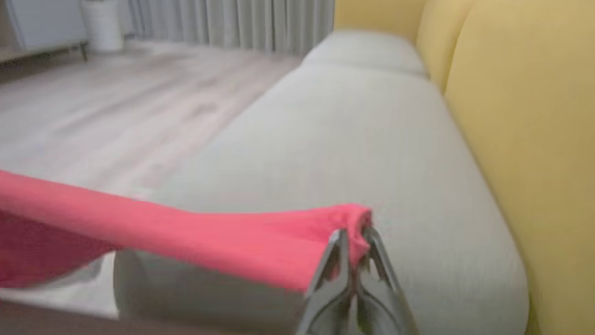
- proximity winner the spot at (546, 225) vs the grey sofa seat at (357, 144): The spot at (546, 225).
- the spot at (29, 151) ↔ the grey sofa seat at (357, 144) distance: 136.3 cm.
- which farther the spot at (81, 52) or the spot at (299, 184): The spot at (81, 52).
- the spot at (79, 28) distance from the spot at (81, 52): 43.3 cm.
